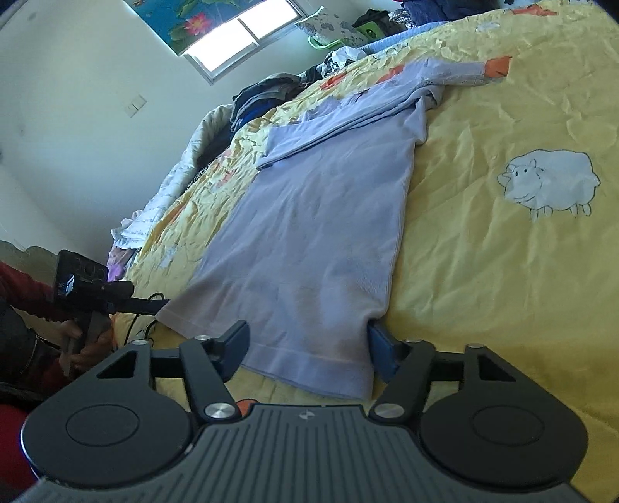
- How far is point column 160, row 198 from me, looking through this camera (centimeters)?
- Roughly 113.6 centimeters.
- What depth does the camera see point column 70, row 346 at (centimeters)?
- Roughly 27.3 centimeters.
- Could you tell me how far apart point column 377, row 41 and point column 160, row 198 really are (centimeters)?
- Roughly 107.2 centimeters.
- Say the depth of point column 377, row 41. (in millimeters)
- Roughly 756 millimeters.
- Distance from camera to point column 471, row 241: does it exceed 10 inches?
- No.
